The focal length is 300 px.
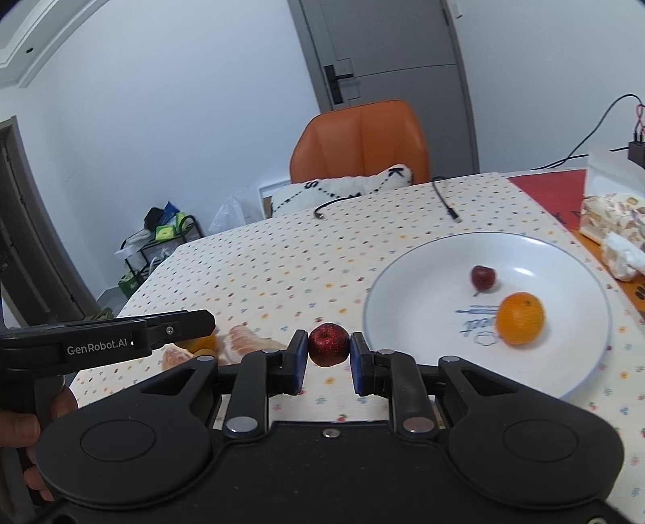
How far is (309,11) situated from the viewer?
1.233m

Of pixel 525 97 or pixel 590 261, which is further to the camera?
pixel 525 97

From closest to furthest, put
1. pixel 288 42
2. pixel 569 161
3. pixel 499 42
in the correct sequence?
pixel 569 161 → pixel 499 42 → pixel 288 42

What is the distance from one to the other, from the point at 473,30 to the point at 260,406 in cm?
174.3

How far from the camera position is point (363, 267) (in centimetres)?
36.7

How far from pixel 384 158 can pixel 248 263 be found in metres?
0.636

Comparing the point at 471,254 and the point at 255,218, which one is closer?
the point at 471,254

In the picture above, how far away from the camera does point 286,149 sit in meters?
1.699

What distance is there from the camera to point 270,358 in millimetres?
97

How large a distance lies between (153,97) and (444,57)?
1.819 metres

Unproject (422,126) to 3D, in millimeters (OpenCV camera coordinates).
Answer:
(538, -824, 1586)

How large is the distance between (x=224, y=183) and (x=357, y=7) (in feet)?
4.508

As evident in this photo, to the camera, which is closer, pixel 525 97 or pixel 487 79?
pixel 525 97

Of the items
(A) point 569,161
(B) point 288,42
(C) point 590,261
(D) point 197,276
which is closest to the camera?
(C) point 590,261

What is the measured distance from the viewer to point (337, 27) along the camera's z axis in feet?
4.228

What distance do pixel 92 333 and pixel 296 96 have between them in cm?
174.5

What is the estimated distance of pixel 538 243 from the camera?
0.814 ft

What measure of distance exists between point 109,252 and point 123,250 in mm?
517

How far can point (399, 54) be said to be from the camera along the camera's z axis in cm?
136.2

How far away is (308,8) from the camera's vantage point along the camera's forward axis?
1.220m

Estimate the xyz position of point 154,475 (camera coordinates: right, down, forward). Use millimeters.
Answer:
(-31, 36, 36)

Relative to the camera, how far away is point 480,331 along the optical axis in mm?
229

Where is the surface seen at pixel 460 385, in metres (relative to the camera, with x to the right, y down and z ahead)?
(0.035, 0.032, 0.071)
